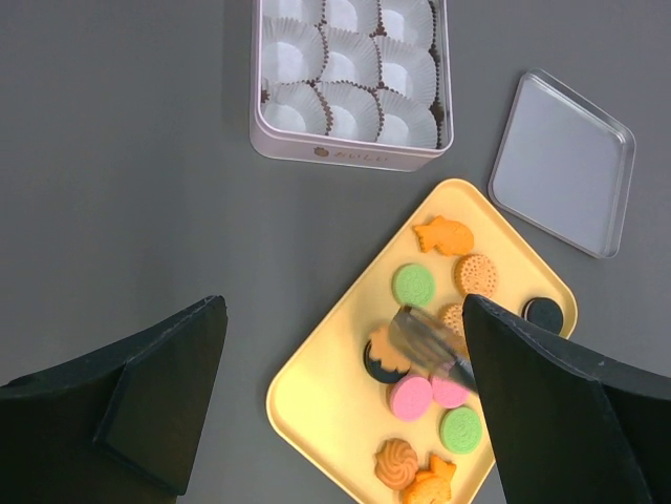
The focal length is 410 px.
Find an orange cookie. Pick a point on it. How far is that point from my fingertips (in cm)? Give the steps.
Where the fingertips would meet: at (343, 305), depth: about 14.9 cm
Orange cookie: at (396, 466), depth: about 36.3 cm
Forward = object depth - fingertip depth = 36.3 - 14.9 = 21.4 cm
Right of the fingertips: about 4.9 cm
Down from the fingertips: about 17.1 cm
Straight-line distance = sqrt(forward^2 + right^2 + down^2) = sqrt(21.4^2 + 4.9^2 + 17.1^2) = 27.8 cm
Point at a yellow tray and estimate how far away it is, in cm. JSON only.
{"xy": [325, 404], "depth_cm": 36.4}
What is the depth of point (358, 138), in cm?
40.5
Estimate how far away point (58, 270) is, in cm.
31.7
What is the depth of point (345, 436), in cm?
36.5
